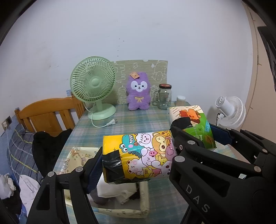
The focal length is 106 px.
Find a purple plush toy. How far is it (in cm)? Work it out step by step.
Position in the image: (138, 94)
Opposite edges: (126, 91), (149, 90)
Span in pixels = √((149 − 126)² + (91 − 90)²) = 23 px
Real span ≈ 13.3 cm
Depth = focal length × real span ÷ span in pixels = 106 × 13.3 ÷ 23 = 61.3 cm
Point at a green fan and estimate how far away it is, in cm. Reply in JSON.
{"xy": [94, 86], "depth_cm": 40.4}
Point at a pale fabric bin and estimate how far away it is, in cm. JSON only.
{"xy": [145, 198], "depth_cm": 14.5}
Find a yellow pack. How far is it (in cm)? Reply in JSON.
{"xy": [138, 156], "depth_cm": 9.6}
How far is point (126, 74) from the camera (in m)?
0.595
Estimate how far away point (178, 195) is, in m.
0.217
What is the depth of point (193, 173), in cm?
4.7
